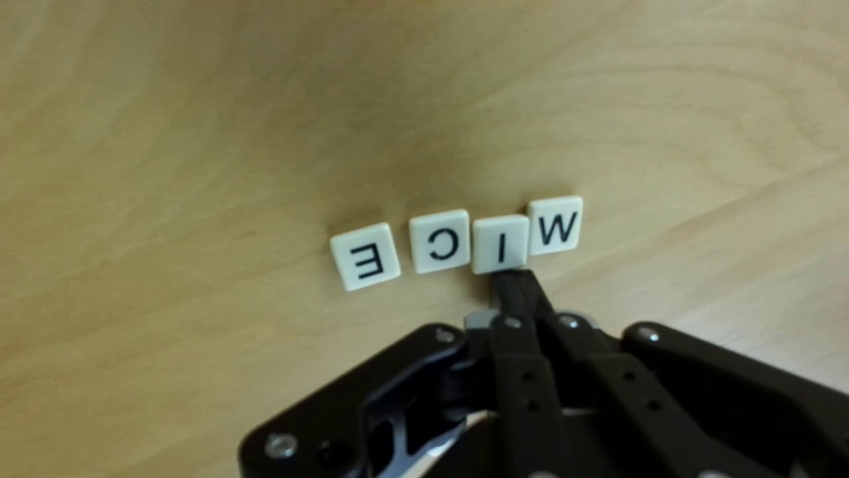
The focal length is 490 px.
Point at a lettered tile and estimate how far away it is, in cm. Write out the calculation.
Location: (363, 246)
Edge pixels: (336, 265), (395, 248)
Size in pixels = √((395 − 336)² + (265 − 248)²) = 61 px
True size ≈ 1.8 cm
Distance from the camera = focal length × true size ÷ size in pixels = 490 × 1.8 ÷ 61 = 14.5 cm
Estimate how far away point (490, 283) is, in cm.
16.7
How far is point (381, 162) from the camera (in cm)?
13.9
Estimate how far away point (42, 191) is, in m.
0.12
